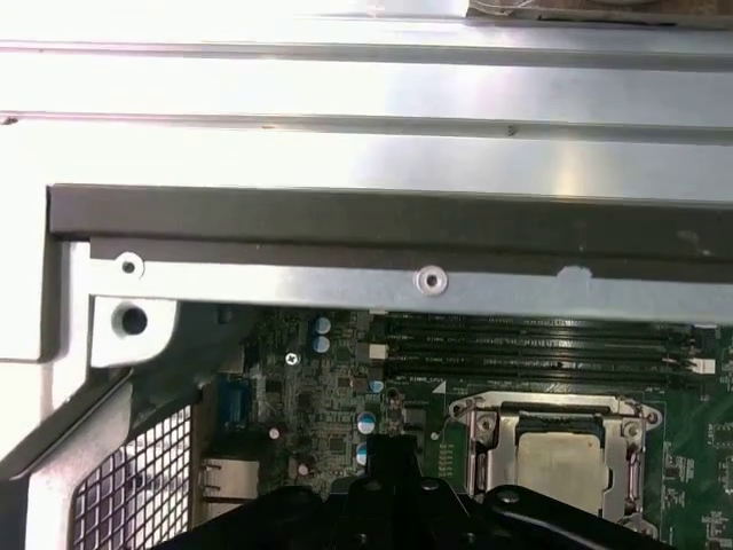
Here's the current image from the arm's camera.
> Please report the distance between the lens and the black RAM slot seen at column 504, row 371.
about 8.6 inches
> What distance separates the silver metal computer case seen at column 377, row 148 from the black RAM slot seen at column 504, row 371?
about 5.3 inches
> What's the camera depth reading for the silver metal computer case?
about 9.7 inches
